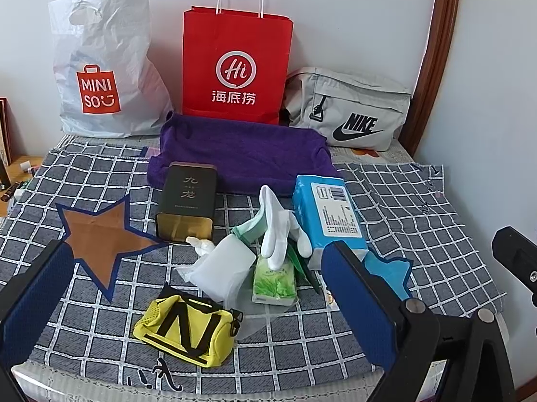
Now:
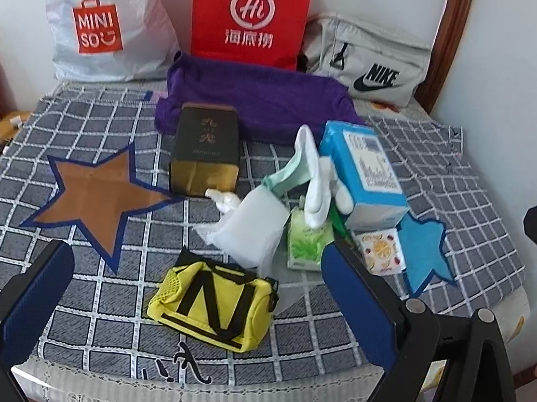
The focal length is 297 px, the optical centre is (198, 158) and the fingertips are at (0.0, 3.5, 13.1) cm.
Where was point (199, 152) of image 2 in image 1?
[180, 206]
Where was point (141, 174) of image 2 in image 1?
[134, 222]
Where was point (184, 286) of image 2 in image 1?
[163, 314]
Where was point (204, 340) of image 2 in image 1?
[178, 356]
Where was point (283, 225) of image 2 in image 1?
[249, 267]
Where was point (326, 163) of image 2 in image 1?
[285, 215]
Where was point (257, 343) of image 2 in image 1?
[221, 361]
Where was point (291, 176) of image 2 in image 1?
[257, 226]
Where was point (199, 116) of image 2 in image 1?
[183, 174]
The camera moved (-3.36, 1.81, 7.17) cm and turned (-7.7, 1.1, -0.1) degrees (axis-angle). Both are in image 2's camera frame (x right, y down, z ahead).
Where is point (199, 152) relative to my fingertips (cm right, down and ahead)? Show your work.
In image 1: (180, 206)
Lens distortion: small
Corrected for the turn = (180, 206) rotated by (7.7, -1.1, 0.1) degrees = (174, 166)
Disparity in x = 174 - 199 = -25 px
Pixels from centre = 174 - 198 = -24 px
Depth = (focal length * move right - pixels from centre * move ahead) / disparity = (297 * (-3.36) - (-24) * 7.17) / (-25) = (-997.92 - (-172.08)) / (-25) = -825.84 / (-25) = 33.0 cm
Right of the camera = (x - centre x) * depth / focal length = (199 - 198) * 33.0 / 297 = 0.1 cm
Down from the camera = (y - centre y) * depth / focal length = (152 - 158) * 33.0 / 297 = -0.7 cm
Offset = (right, down, depth) - fingertips = (0.1, -0.7, 33.0) - (0.0, 3.5, 13.1) = (0.1, -4.2, 19.9) cm
If I closed now, would that point be between the fingertips? no
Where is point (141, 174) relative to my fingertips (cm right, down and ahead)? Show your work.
In image 1: (134, 222)
Lens distortion: too large to triangulate
Depth by eye ≈ 38.1 cm
Right of the camera ≈ -7.5 cm
Down from the camera ≈ 2.0 cm
Offset = (right, down, depth) - fingertips = (-7.5, 2.0, 38.1) - (0.0, 3.5, 13.1) = (-7.5, -1.5, 25.0) cm
If I closed now, would that point be between the fingertips? no
